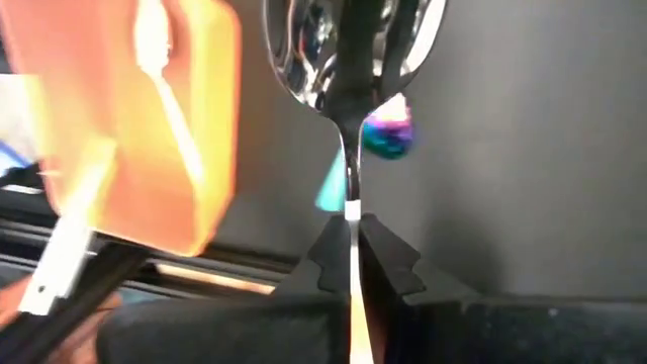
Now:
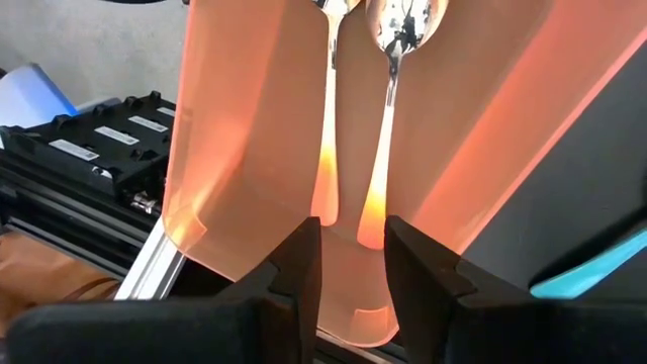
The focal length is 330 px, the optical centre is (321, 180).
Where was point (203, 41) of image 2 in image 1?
[43, 94]
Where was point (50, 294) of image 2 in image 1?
hidden
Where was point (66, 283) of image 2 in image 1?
hidden
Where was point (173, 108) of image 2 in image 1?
hidden
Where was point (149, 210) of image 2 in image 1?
hidden
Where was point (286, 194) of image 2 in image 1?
[156, 182]
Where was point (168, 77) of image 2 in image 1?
hidden
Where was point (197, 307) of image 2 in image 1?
on the gripper
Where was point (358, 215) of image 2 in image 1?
hidden
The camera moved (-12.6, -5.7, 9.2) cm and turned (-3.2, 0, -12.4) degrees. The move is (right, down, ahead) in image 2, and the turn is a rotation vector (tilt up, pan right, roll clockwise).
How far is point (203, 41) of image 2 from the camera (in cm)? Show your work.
Same point in image 1: (43, 94)
Lens distortion: small
Corrected for the turn = (43, 94) rotated by (3.2, 0, 12.4) degrees = (65, 15)
Shift in x = 65 - 203 = -138 px
Pixels from centre = 65 - 321 = -256 px
Depth = (focal length * move right - pixels from centre * move ahead) / shift = (330 * (-12.6) - (-256) * 9.2) / (-138) = (-4158 - (-2355.2)) / (-138) = -1802.8 / (-138) = 13.1 cm
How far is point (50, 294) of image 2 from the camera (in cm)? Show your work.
Same point in image 1: hidden, so can't triangulate
Estimated depth ≈ 63.9 cm
